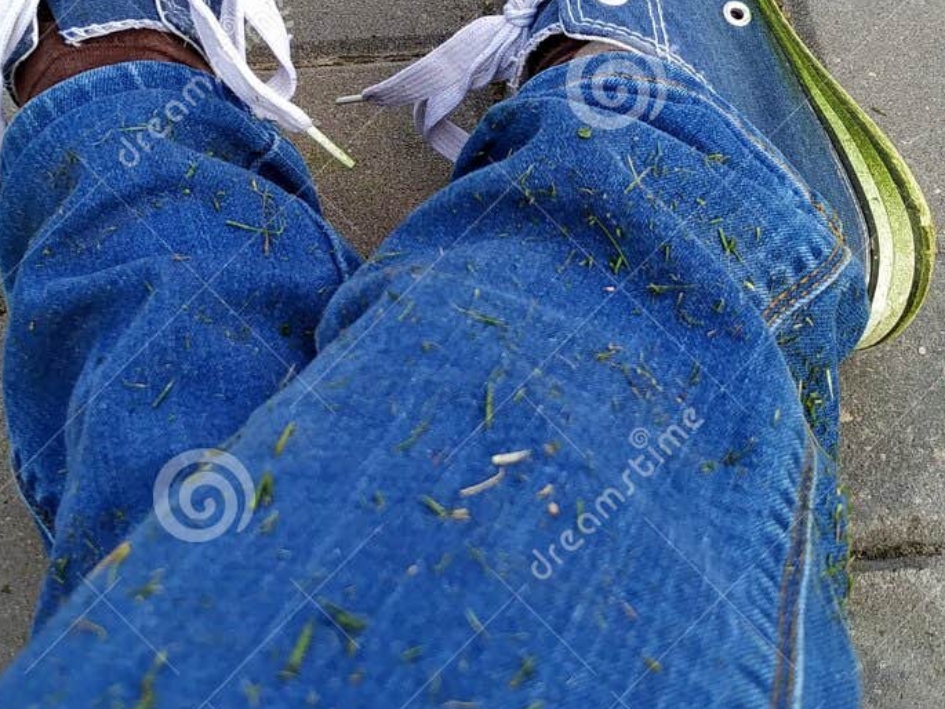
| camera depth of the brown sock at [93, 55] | 59.2 centimeters |
